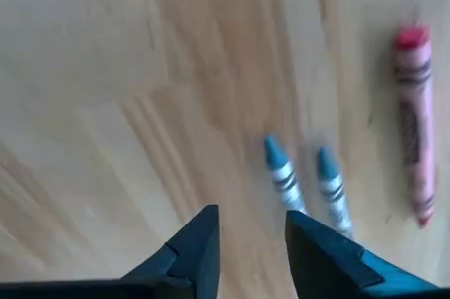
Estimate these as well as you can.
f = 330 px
**Question:** If the pink crayon @ <413, 50> is going to bump into the blue-grey crayon @ <282, 172> by moving sideways, it has to move which way in the picture, left or right?
**Answer:** left

**Question:** After mirroring the image horizontally, which of the two has the larger x coordinate, the blue-grey crayon @ <282, 172> or the pink crayon @ <413, 50>?
**Answer:** the blue-grey crayon

